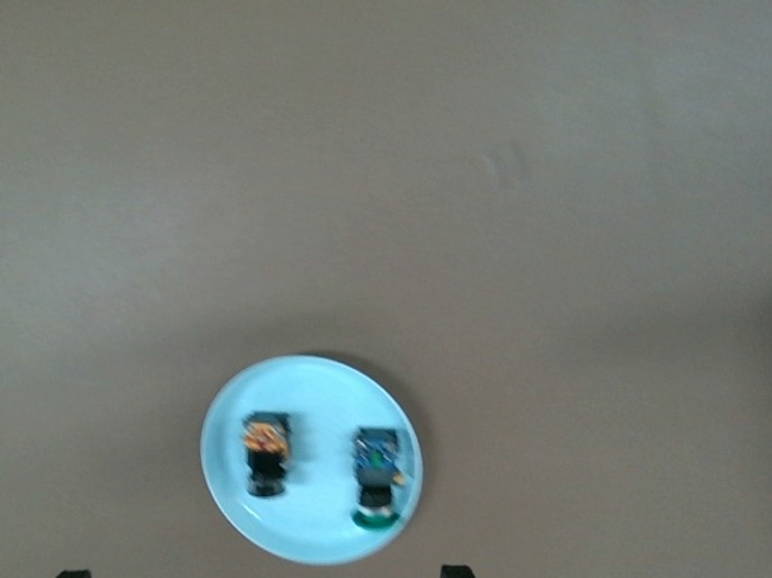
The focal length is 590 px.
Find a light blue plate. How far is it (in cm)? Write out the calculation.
Pixel: (305, 525)
Edge pixels: (202, 459), (421, 459)
Apparent size = 421 - 202 = 219 px
Actual size ≈ 18.6 cm
Distance = focal length * actual size / apparent size = 590 * 18.6 / 219 = 50.1 cm
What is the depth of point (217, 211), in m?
0.467
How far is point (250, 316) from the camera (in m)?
0.483
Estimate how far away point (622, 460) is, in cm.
44.9
